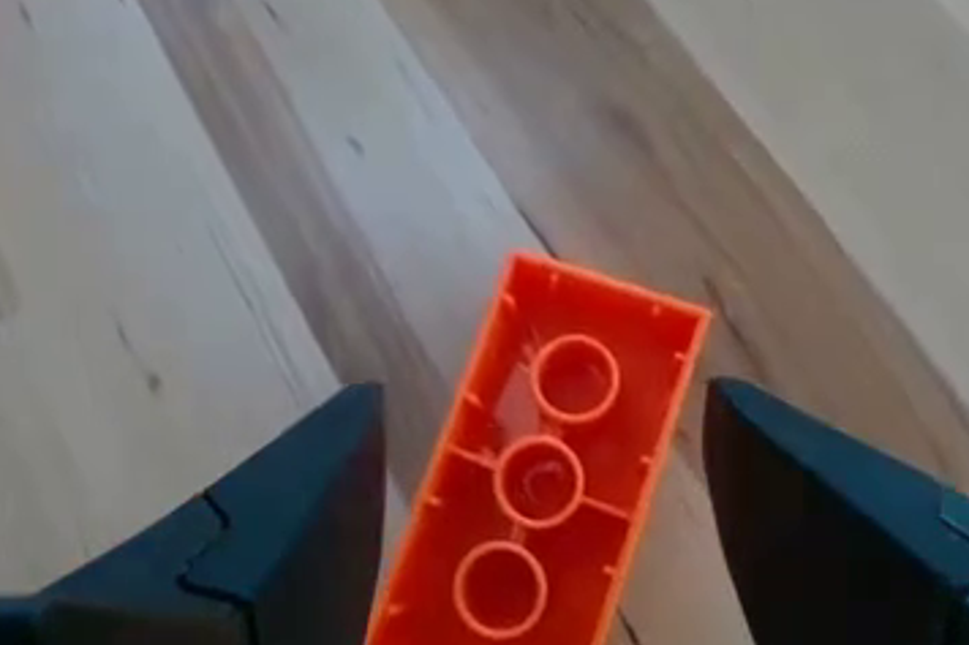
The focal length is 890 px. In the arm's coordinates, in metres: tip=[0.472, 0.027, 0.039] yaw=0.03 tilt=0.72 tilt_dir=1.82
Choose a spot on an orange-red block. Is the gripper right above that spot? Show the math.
Orange-red block: at (543, 488)
Spot straight below the gripper: (569, 439)
Offset right in the image ≈ -0.004 m
Offset up in the image ≈ -0.007 m
Image right, in the arm's axes = (cos(yaw), sin(yaw)) = (cos(0.03), sin(0.03)) = (1.000, 0.030)
Image up, in the arm's axes = (-sin(yaw), cos(yaw)) = (-0.030, 1.000)
Move = offset right × image right + offset up × image up = -0.004 × (1.000, 0.030) + (-0.007) × (-0.030, 1.000) = (-0.004, -0.007) m
Goal = tip + move = (0.472, 0.027) + (-0.004, -0.007) = (0.468, 0.020) m
Distance to move = √((-0.004)² + (-0.007)²) = 0.008 m
Lined up (within 0.02 m)? 0.008 < 0.02, so yes
